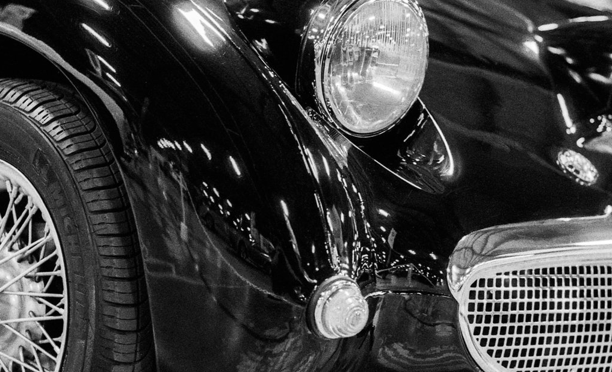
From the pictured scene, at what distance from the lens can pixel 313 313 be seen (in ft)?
5.25

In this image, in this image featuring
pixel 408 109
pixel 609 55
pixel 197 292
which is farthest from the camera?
pixel 609 55

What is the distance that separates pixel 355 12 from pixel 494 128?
40 cm

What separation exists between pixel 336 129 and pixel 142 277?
14.3 inches

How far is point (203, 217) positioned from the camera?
160 centimetres

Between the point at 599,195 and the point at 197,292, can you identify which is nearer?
the point at 197,292

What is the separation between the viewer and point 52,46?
5.64 ft

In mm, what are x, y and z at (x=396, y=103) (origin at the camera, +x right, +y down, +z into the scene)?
(140, -128, 1838)

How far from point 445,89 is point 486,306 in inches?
17.6

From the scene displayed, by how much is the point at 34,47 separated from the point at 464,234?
0.70 metres

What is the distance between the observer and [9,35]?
179 centimetres

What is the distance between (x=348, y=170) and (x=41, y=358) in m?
0.58

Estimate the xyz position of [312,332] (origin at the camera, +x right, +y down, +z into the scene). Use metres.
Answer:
(0.01, 0.20, 1.61)

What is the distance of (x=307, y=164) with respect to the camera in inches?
65.7

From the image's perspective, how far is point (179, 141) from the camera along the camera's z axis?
5.31ft

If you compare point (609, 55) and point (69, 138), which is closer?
point (69, 138)

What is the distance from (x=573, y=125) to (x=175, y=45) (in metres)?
0.87

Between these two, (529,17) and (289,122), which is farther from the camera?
(529,17)

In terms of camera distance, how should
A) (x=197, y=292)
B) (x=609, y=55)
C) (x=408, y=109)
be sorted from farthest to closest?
(x=609, y=55) > (x=408, y=109) > (x=197, y=292)

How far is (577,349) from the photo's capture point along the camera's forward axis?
74.5 inches

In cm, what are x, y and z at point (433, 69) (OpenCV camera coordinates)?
(23, -21, 210)

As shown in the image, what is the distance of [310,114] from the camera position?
176cm

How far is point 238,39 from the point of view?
5.80ft
